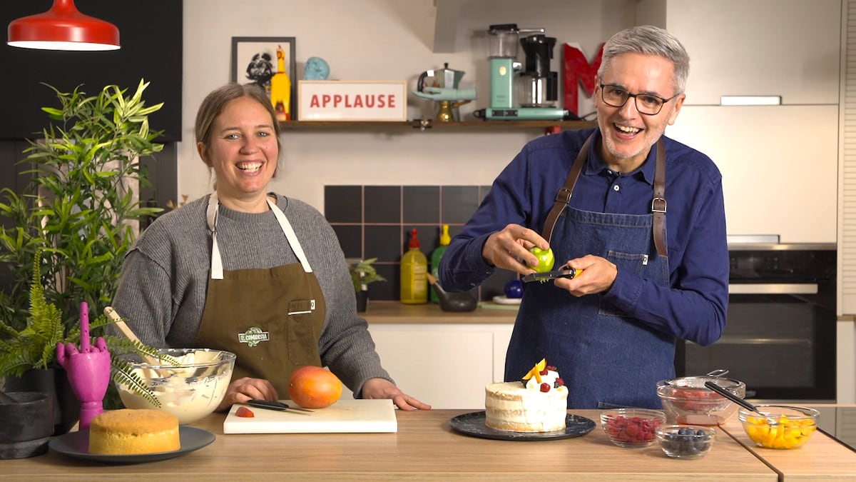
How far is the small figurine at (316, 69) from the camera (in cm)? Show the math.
Opposite edges: (303, 68), (330, 68)
True size across the view ≈ 11.7 cm
Size in pixels = 330 - 303 = 27 px
Focal length ≈ 980 px
Distance from the camera = focal length * true size / size in pixels = 980 * 11.7 / 27 = 424.7 cm
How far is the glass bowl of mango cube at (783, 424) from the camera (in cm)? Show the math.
Opposite edges: (741, 426), (817, 428)
True size across the view ≈ 13.2 cm
Size in pixels = sqrt((817 - 741)^2 + (428 - 426)^2) = 76 px
Distance from the camera = focal length * true size / size in pixels = 980 * 13.2 / 76 = 170.2 cm
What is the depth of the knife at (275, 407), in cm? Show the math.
Opposite edges: (246, 402), (313, 411)
True size across the view ≈ 13.2 cm
Size in pixels = sqrt((313 - 246)^2 + (411 - 402)^2) = 68 px
Distance from the camera = focal length * true size / size in pixels = 980 * 13.2 / 68 = 190.2 cm
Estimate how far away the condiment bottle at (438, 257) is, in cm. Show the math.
Opposite edges: (445, 223), (430, 300)
True size across the view ≈ 35.7 cm
Size in pixels = sqrt((445 - 430)^2 + (300 - 223)^2) = 78 px
Distance from the camera = focal length * true size / size in pixels = 980 * 35.7 / 78 = 448.5 cm
